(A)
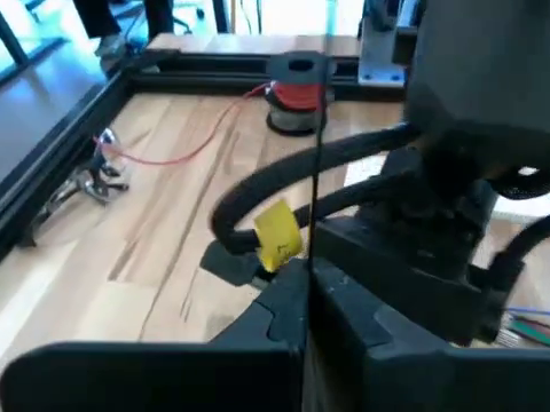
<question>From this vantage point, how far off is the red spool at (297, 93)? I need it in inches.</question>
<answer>14.4</answer>
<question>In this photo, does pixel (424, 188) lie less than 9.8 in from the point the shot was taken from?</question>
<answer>Yep</answer>
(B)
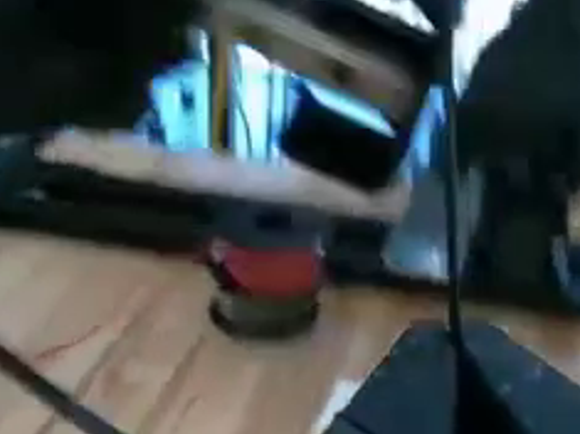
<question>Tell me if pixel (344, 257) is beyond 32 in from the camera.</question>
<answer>Nope</answer>
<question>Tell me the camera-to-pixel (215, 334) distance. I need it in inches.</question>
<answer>19.5</answer>
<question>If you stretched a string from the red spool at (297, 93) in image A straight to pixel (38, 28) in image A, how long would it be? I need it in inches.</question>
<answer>146.4</answer>
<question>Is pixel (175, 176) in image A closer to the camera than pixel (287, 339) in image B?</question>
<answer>Yep</answer>
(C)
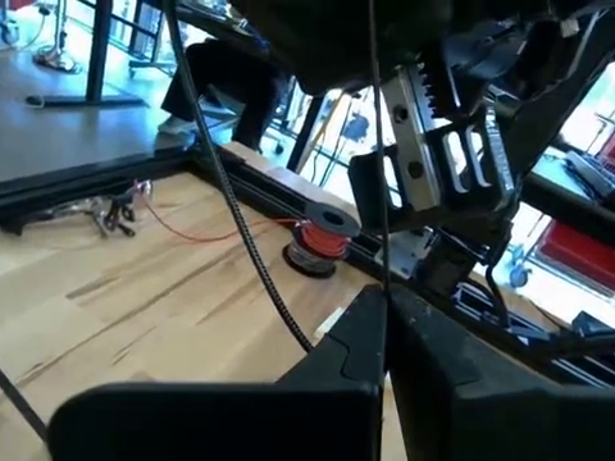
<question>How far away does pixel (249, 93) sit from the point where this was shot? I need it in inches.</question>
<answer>90.9</answer>
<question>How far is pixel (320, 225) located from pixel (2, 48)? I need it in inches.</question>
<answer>143.4</answer>
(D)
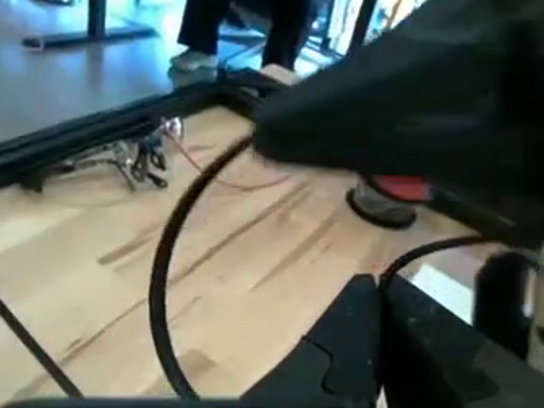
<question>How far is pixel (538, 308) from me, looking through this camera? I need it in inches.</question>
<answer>5.6</answer>
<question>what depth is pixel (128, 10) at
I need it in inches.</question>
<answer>134.6</answer>
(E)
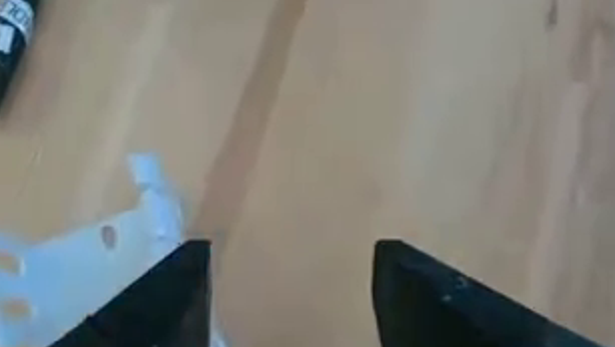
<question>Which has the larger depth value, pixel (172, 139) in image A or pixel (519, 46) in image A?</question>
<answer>pixel (172, 139) in image A</answer>
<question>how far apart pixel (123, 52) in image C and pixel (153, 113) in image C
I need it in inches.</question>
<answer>40.0</answer>
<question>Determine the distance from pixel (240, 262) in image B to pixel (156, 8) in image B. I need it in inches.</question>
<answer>12.8</answer>
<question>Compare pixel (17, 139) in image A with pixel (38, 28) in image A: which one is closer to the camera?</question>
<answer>pixel (17, 139) in image A</answer>
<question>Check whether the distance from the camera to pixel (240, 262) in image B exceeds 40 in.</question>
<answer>Nope</answer>
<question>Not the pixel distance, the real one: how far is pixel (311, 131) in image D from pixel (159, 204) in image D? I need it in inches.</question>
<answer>12.9</answer>
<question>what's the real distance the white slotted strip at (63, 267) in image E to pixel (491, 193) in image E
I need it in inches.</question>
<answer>5.4</answer>
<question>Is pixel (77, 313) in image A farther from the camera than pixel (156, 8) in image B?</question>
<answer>Yep</answer>
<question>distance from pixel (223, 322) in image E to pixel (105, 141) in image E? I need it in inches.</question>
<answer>2.8</answer>
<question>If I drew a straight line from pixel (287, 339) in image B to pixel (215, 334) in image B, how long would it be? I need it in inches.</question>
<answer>1.7</answer>
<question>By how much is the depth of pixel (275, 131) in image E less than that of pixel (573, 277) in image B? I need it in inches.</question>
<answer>13.6</answer>
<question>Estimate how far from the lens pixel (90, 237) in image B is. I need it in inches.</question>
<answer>24.0</answer>
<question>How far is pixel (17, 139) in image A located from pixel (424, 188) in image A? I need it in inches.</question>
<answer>97.2</answer>
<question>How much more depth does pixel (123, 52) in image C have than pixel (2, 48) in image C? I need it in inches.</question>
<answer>24.1</answer>
